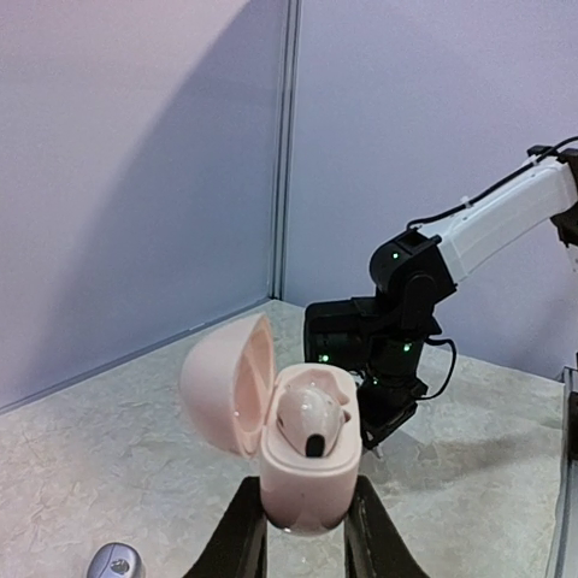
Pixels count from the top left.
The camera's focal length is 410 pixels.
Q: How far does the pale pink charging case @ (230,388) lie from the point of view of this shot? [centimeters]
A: about 7 centimeters
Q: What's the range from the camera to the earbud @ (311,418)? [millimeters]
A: about 76 millimeters
